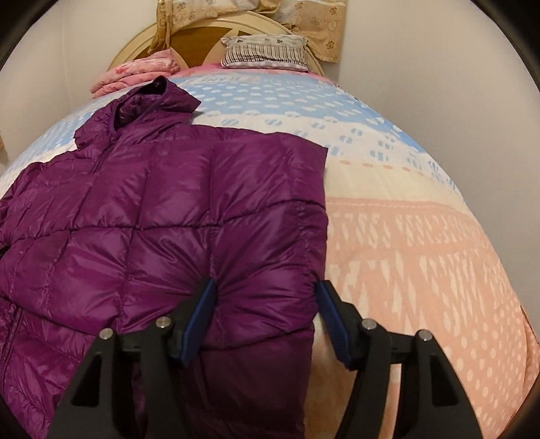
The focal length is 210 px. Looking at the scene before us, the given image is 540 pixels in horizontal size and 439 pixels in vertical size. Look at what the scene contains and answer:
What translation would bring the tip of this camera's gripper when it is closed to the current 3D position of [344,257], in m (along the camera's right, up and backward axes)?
(0.056, 0.017, -0.010)

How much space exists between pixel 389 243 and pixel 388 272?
0.03m

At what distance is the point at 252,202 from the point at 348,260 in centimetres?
7.9

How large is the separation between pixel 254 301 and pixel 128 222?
4.04 inches

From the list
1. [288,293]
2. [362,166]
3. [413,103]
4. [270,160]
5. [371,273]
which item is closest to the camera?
[288,293]

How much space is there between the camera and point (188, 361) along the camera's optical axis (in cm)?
6.0

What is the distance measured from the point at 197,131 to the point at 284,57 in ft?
4.17

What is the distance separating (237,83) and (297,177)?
0.61m

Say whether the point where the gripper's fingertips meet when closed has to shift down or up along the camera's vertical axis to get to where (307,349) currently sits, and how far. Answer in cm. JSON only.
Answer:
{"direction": "down", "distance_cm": 2.4}

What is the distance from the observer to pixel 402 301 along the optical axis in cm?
11.3

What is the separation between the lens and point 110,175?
6.58 inches

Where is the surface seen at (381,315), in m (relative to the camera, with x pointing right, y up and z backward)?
(0.074, -0.053, -0.107)

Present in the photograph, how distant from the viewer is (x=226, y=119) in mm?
307

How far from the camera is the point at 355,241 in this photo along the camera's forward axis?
0.491ft

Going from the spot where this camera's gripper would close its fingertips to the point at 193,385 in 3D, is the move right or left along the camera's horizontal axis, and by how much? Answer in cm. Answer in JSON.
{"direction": "left", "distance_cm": 3.4}

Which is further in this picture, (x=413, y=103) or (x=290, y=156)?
(x=413, y=103)

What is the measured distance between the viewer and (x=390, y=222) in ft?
0.54

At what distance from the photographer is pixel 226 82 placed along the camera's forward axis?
0.56 metres

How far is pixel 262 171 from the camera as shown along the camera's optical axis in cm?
15.1

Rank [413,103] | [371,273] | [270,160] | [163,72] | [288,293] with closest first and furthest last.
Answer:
1. [288,293]
2. [371,273]
3. [270,160]
4. [163,72]
5. [413,103]

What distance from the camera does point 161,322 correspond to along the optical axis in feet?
0.23

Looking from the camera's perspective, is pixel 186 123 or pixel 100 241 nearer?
pixel 100 241

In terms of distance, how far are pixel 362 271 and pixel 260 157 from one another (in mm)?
117

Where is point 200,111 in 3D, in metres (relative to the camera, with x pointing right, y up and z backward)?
(-0.124, 0.232, -0.341)

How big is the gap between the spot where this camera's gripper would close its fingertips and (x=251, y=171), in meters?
0.09

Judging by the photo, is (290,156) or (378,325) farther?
(290,156)

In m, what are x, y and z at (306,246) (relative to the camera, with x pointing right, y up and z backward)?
(0.025, -0.009, -0.118)
